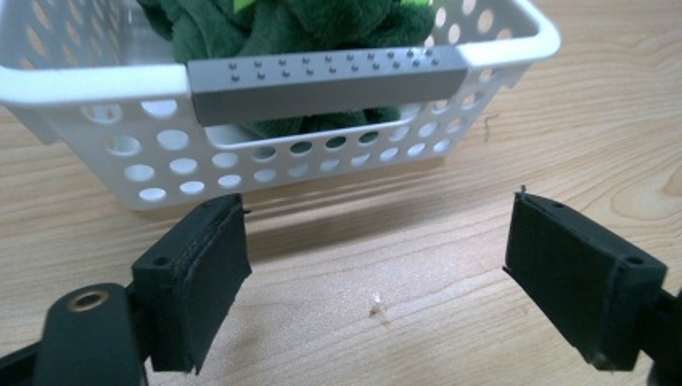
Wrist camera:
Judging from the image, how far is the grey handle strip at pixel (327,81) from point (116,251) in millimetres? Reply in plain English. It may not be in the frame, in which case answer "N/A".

The distance of the grey handle strip at pixel (327,81) from point (116,251) is about 107 millimeters.

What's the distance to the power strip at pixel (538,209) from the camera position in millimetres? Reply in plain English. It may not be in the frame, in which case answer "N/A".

N/A

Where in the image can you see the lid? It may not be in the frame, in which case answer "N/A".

N/A

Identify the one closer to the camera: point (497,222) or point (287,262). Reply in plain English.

Point (497,222) and point (287,262) differ in depth, and the closer of them is point (287,262).

